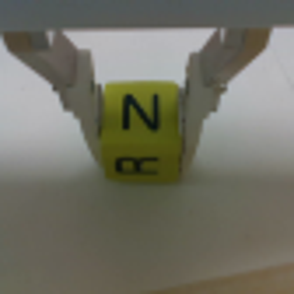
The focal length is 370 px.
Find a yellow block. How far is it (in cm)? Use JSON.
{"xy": [141, 141], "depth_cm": 15.2}
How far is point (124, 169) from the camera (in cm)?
16.8
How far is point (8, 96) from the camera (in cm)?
21.0
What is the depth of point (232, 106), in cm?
20.8
